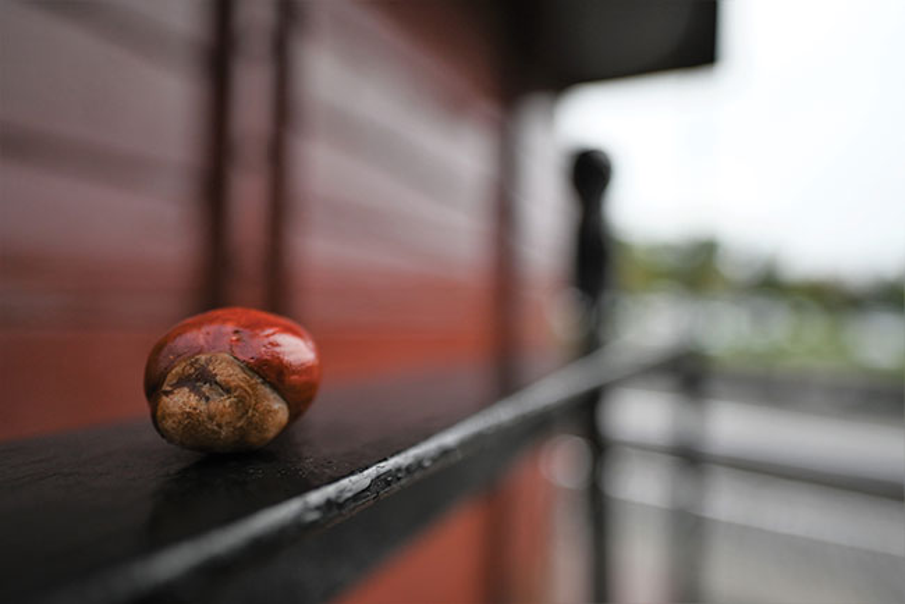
Operator: What distance is the glossy brown chestnut at 230,379 from the camera at? A rough figure will do. Answer in a sentence.
Robot: From the lens, the glossy brown chestnut at 230,379 is about 4 in away.
